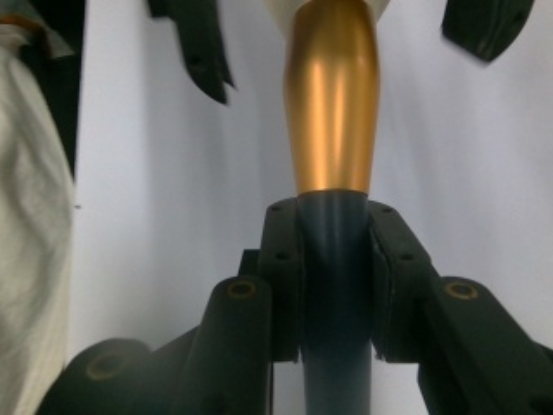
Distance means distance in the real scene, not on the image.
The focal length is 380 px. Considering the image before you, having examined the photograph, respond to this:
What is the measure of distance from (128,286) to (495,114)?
0.622 feet

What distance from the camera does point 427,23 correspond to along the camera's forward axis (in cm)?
18.2

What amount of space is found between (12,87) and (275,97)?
228 mm

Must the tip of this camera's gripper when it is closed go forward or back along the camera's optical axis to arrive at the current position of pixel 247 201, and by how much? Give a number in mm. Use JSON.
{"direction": "forward", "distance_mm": 69}

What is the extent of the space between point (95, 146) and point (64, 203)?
11.3 cm

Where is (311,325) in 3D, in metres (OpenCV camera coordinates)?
(0.007, 0.024, 0.076)

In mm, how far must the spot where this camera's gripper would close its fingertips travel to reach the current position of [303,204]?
35

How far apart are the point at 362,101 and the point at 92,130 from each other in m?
0.167

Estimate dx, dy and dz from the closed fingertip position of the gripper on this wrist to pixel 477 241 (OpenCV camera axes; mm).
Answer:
(74, 9, 48)

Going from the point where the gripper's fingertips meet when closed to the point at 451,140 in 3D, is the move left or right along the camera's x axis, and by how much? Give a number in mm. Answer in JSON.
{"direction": "right", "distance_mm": 67}

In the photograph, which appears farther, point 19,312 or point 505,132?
point 19,312

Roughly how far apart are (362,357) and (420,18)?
0.174 metres

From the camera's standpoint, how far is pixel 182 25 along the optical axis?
6.9cm

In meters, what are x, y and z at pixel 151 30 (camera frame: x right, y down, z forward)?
(-0.068, -0.096, 0.206)

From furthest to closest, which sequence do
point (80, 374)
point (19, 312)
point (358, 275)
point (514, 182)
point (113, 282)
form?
point (19, 312), point (113, 282), point (514, 182), point (358, 275), point (80, 374)

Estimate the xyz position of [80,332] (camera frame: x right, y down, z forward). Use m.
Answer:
(-0.092, 0.059, 0.180)

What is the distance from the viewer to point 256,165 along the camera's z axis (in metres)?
0.183

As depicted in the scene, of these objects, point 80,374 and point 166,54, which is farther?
point 166,54

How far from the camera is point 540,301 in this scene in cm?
15.2

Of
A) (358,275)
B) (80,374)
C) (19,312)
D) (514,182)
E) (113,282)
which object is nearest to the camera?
(80,374)

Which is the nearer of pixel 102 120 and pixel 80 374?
pixel 80 374

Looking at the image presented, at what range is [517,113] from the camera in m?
0.167

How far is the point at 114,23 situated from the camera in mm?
210

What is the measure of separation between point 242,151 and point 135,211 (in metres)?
0.060

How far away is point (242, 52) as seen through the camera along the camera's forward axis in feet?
0.640

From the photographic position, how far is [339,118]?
75mm

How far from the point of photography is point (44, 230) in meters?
0.267
